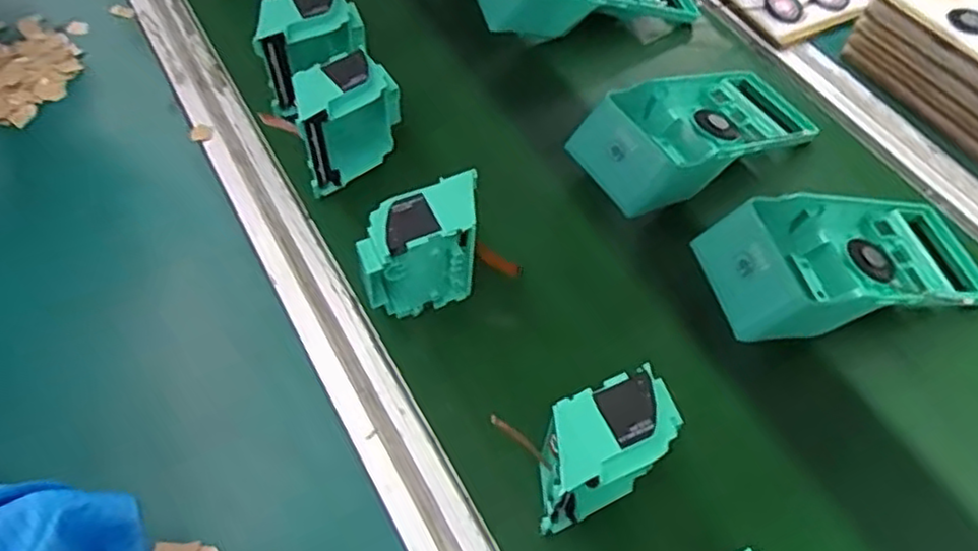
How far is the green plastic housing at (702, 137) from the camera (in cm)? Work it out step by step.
Edges: (587, 174), (773, 88)
True span ≈ 14.8 cm
Span in the image = √((773 - 587)² + (174 - 88)²) = 205 px
Focal length ≈ 710 px
Distance from the camera = focal length · true span / span in the image = 710 · 14.8 / 205 = 51.3 cm
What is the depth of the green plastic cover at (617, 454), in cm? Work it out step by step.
Edges: (539, 482), (679, 411)
True span ≈ 7.9 cm
Span in the image = √((679 - 539)² + (482 - 411)²) = 157 px
Distance from the camera = focal length · true span / span in the image = 710 · 7.9 / 157 = 35.7 cm
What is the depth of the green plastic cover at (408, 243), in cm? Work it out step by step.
Edges: (475, 169), (372, 308)
True span ≈ 10.4 cm
Span in the image = √((475 - 372)² + (308 - 169)²) = 173 px
Distance from the camera = focal length · true span / span in the image = 710 · 10.4 / 173 = 42.7 cm
